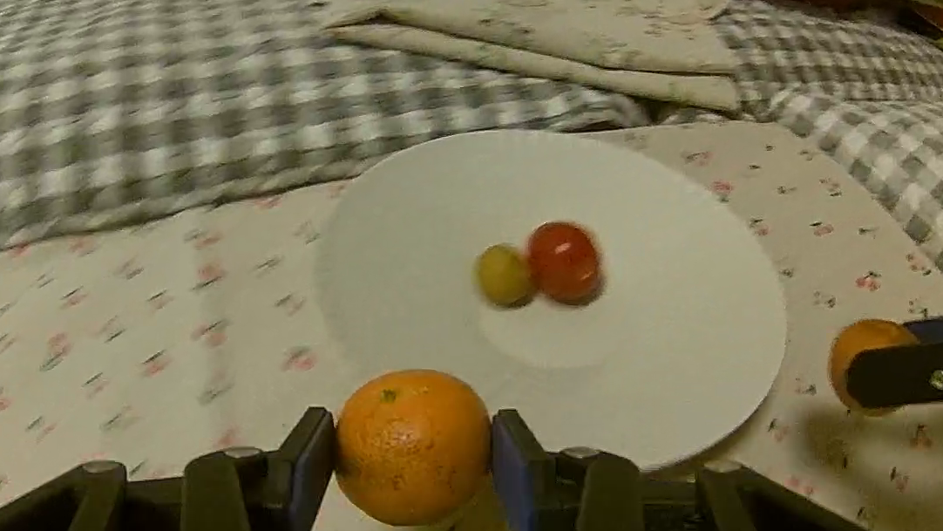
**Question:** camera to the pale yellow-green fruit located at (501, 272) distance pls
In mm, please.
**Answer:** roughly 290 mm

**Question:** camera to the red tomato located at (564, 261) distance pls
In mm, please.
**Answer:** roughly 288 mm

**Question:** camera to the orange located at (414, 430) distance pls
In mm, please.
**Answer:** roughly 141 mm

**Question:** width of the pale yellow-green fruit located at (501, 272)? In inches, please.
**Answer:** roughly 1.0 in

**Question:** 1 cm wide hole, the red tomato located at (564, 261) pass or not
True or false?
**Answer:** false

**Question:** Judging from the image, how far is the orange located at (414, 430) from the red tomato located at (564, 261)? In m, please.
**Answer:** roughly 0.166 m

